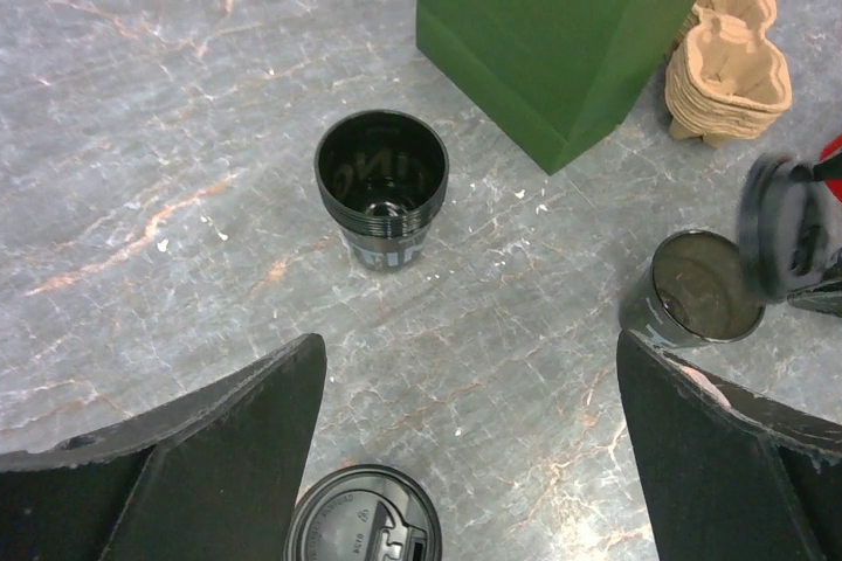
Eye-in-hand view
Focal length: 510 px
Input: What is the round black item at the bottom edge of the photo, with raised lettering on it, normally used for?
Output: Covering a drinks cup.
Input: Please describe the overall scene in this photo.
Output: The photo looks down on a grey, veined surface holding two dark, open cups, with a round black lid near the bottom edge. A green box-like object and a stack of brown moulded carriers stand towards the top right. Dark gripper parts frame the lower corners, and another dark, blurred object appears at the right edge.
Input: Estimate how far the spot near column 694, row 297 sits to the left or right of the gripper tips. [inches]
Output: Right: 7.1 inches
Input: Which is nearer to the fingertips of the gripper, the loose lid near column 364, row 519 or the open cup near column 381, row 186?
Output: The loose lid
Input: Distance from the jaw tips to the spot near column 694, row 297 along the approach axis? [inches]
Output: 6.7 inches
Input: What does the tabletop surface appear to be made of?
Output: It appears to be made of grey marble or a marble-patterned material.
